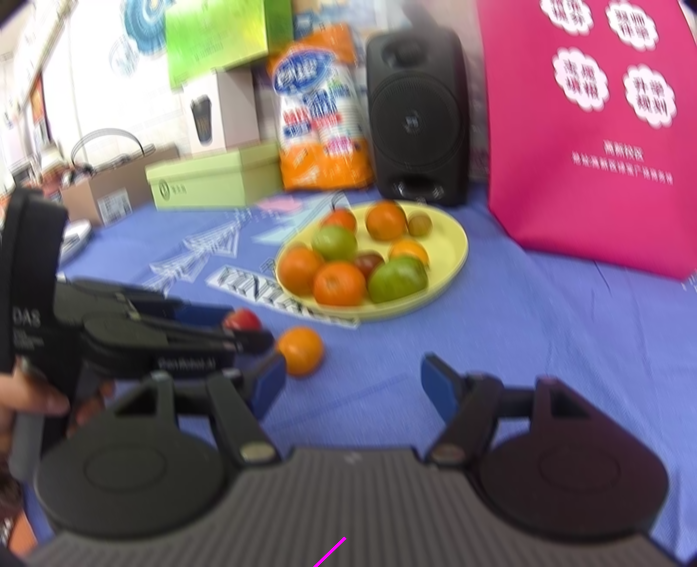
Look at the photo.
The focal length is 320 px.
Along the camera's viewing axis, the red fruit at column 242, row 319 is 230 mm out.
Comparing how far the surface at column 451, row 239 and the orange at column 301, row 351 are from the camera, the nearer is the orange at column 301, row 351.
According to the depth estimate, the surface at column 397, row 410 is 178 mm from the camera.
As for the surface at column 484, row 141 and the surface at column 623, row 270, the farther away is the surface at column 484, row 141.
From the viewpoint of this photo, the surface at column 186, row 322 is 228 mm away.
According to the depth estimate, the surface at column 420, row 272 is 235 mm from the camera.
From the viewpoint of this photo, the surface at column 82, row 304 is 141 mm away.
